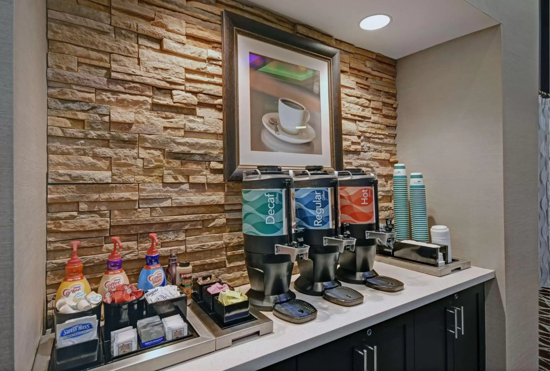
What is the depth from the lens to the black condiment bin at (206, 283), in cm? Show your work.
Opposite edges: (192, 281), (221, 281)
Real size across the line of sight ≈ 11.6 cm
Apparent size = 221 − 192 = 29 px
Focal length ≈ 300 px
Distance = focal length × real size ÷ apparent size = 300 × 11.6 ÷ 29 = 120.0 cm
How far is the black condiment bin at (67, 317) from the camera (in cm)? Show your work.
Opposite edges: (54, 317), (101, 313)
Real size across the line of sight ≈ 12.3 cm
Apparent size = √((101 − 54)² + (317 − 313)²) = 47 px
Distance = focal length × real size ÷ apparent size = 300 × 12.3 ÷ 47 = 78.5 cm
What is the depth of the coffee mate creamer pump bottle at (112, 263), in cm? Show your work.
Opposite edges: (118, 236), (102, 296)
Real size across the line of sight ≈ 21.6 cm
Apparent size = √((118 − 102)² + (296 − 236)²) = 62 px
Distance = focal length × real size ÷ apparent size = 300 × 21.6 ÷ 62 = 104.5 cm
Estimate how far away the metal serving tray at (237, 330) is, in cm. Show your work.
Opposite edges: (191, 311), (272, 320)
Real size across the line of sight ≈ 26.1 cm
Apparent size = √((272 − 191)² + (320 − 311)²) = 81 px
Distance = focal length × real size ÷ apparent size = 300 × 26.1 ÷ 81 = 96.7 cm
